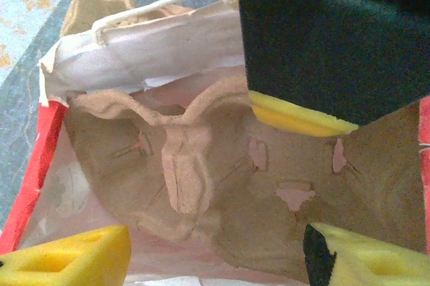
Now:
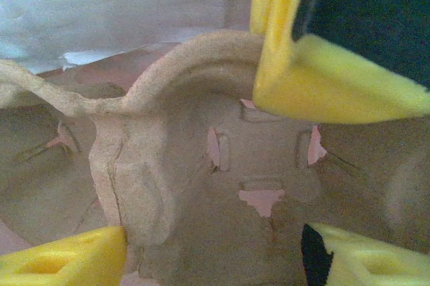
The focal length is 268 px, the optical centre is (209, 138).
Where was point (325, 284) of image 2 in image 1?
on the gripper
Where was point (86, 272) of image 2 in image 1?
on the gripper
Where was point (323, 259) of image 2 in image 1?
on the gripper
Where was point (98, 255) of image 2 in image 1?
on the gripper
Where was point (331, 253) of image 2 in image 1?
on the gripper
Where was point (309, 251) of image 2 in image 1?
on the gripper
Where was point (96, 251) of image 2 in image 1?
on the gripper
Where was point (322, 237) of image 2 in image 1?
on the gripper
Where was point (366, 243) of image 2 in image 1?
on the gripper
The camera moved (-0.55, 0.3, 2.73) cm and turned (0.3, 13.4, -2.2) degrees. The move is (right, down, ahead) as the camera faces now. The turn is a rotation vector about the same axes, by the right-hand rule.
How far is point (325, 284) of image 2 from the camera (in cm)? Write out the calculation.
Match in image 1: it moves with the camera, so can't triangulate
Depth by eye ≈ 7.4 cm
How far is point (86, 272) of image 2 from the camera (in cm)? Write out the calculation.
Match in image 1: it moves with the camera, so can't triangulate
Depth by eye ≈ 6.7 cm
